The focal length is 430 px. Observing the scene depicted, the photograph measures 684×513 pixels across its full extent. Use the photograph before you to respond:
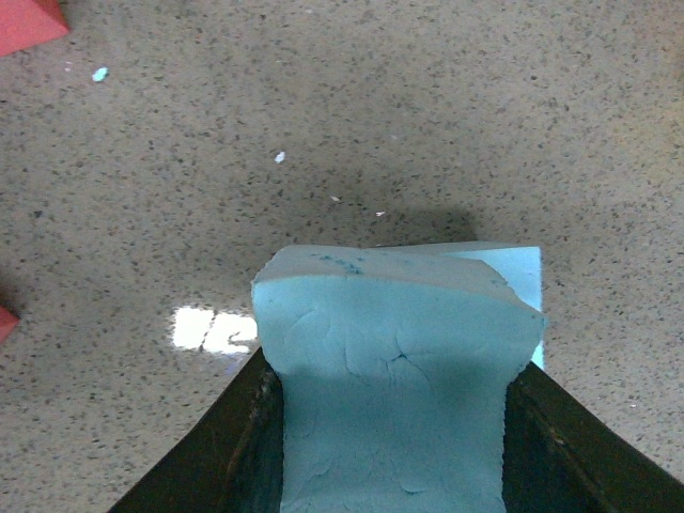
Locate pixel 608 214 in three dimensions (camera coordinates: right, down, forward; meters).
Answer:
(0.147, -0.027, 0.232)

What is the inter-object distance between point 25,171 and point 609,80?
0.301 metres

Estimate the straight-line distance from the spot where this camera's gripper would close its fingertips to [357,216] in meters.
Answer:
0.124

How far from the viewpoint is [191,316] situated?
8.28 inches

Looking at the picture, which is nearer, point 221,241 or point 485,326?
point 485,326

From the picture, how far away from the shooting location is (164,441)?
0.212m

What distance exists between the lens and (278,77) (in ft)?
0.690

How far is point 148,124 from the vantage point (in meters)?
0.204

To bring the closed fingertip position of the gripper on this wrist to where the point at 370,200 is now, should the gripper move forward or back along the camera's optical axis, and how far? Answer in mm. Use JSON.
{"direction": "forward", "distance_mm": 117}

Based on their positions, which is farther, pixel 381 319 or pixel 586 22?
pixel 586 22

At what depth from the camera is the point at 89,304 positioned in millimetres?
204

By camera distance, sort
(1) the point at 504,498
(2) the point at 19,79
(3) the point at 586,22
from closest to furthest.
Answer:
(1) the point at 504,498 < (2) the point at 19,79 < (3) the point at 586,22

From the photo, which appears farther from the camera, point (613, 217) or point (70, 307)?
point (613, 217)

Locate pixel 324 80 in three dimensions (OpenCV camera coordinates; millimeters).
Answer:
(-8, -91, 213)

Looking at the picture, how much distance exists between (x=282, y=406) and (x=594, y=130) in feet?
0.773

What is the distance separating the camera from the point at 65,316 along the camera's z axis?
0.203 metres

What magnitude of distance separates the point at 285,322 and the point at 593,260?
0.213m

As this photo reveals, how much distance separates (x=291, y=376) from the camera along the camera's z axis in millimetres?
79

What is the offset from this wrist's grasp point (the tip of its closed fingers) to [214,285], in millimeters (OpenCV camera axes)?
(-73, -7, 109)

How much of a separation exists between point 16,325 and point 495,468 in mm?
218

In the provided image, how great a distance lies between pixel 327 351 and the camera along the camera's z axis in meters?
0.081

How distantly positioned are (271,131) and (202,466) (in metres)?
0.178

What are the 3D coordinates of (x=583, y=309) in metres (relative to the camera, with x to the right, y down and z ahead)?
(0.133, 0.026, 0.234)

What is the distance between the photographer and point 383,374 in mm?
82

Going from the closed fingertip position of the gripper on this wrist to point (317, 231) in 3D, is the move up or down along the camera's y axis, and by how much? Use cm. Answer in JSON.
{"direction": "up", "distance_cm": 3.4}

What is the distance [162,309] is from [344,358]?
154mm

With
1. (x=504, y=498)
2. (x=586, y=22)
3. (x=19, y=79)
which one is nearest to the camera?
(x=504, y=498)
